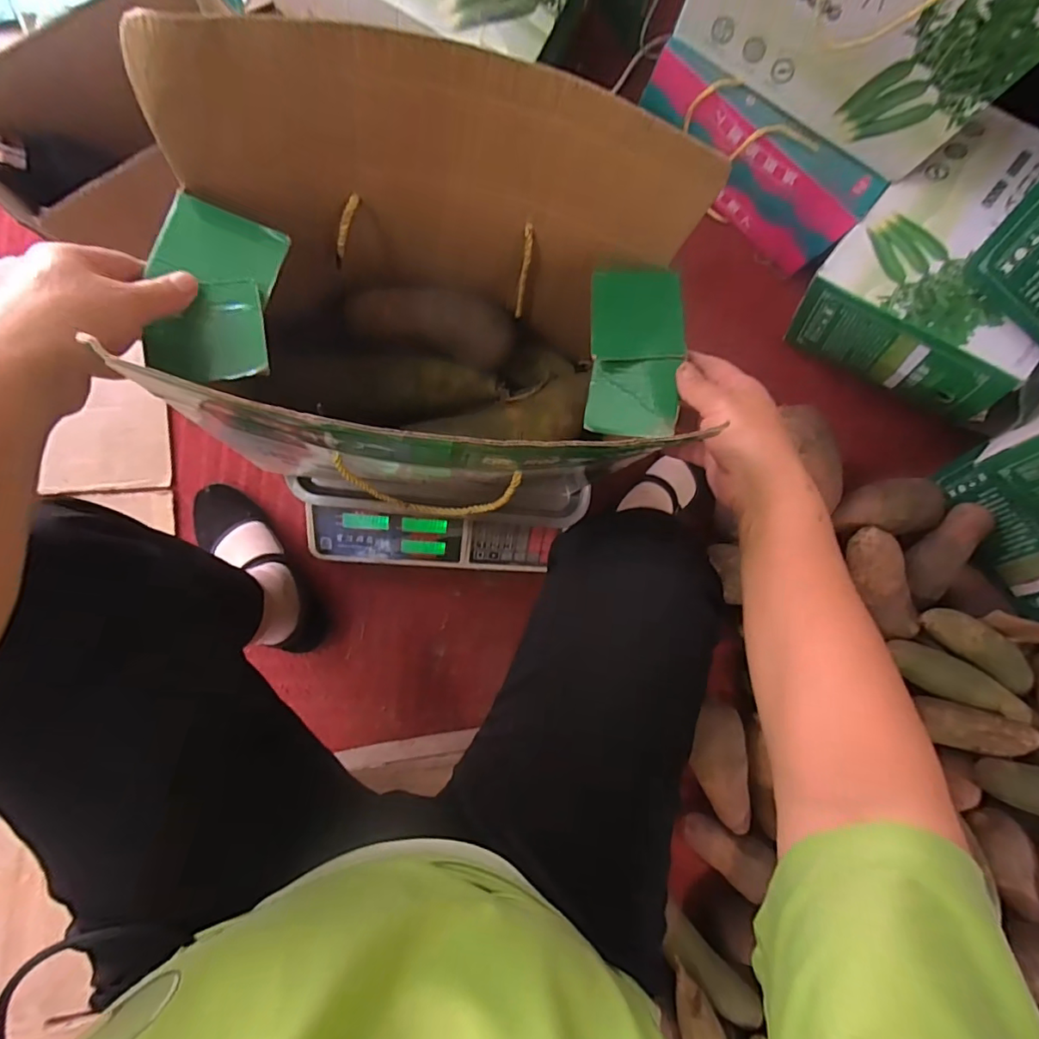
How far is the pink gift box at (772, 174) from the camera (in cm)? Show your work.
Edges: (642, 93), (846, 234)
Actual size ≈ 34.2 cm
Size in the image = √((846 - 642)² + (234 - 93)²) = 248 px
Focal length ≈ 530 px
Distance from the camera = focal length · actual size / size in the image = 530 · 34.2 / 248 = 73.1 cm
